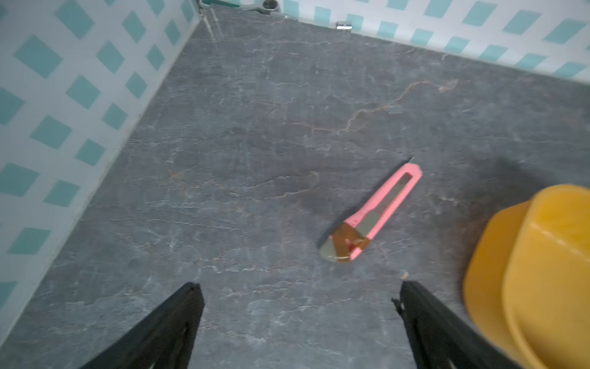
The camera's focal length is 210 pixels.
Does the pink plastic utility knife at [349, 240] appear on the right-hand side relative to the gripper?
yes
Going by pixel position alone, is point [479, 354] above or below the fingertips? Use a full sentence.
In the photo, point [479, 354] is below the fingertips.
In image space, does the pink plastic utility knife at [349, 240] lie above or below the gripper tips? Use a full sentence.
The pink plastic utility knife at [349, 240] appears above the gripper tips in the photo.
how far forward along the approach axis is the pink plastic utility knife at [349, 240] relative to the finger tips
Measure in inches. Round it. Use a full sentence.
Depth-wise, along the approach, the pink plastic utility knife at [349, 240] lies in front of the fingers by 4 inches.
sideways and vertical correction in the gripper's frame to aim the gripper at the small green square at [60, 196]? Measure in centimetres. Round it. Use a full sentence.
Aligning the claw with the small green square at [60, 196] in the tool frame takes 30 centimetres left and 5 centimetres down.
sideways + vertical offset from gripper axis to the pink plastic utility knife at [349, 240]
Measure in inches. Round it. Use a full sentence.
The alignment correction needed for the pink plastic utility knife at [349, 240] in the gripper's frame is 2 inches right and 3 inches down.
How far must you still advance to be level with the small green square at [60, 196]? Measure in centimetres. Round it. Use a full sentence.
The approach-axis offset between the TCP and the small green square at [60, 196] is 16 centimetres.
